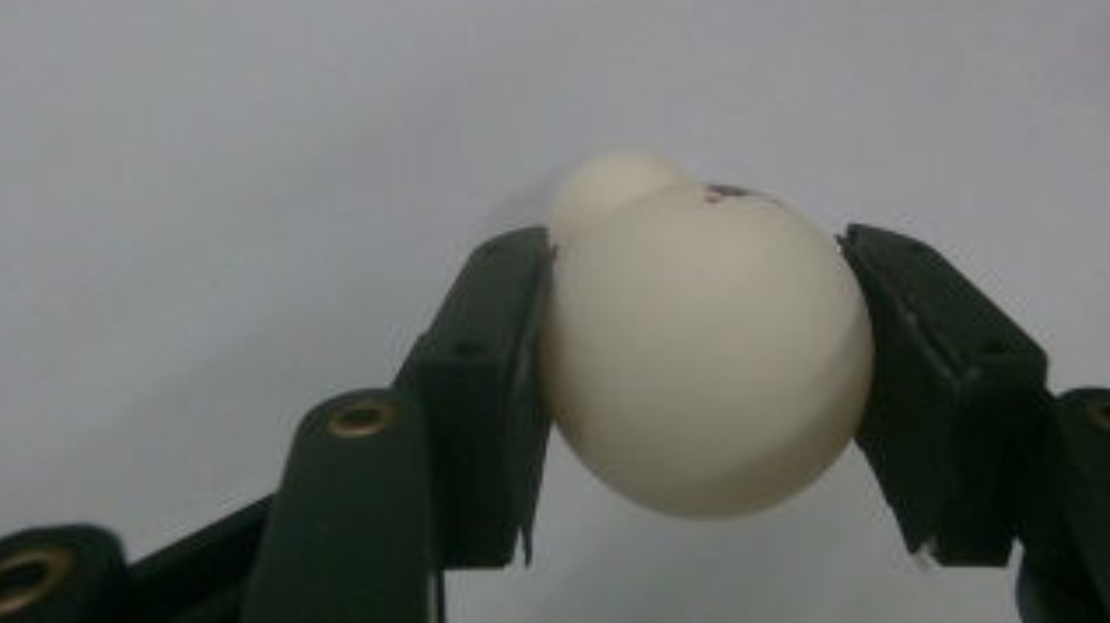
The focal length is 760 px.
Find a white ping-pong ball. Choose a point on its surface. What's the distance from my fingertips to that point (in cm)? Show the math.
Where the fingertips would meet: at (688, 292), depth ≈ 11.4 cm
White ping-pong ball: at (705, 348), depth ≈ 7.0 cm
Forward = object depth - fingertip depth = 7.0 - 11.4 = -4.4 cm
Right of the fingertips ≈ -0.2 cm
Down from the fingertips ≈ 0.2 cm
Straight-line distance = √(forward² + right² + down²) = √((-4.4)² + (-0.2)² + 0.2²) = 4.4 cm
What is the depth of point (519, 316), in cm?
7.5
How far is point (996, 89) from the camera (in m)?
0.263
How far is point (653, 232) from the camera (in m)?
0.076
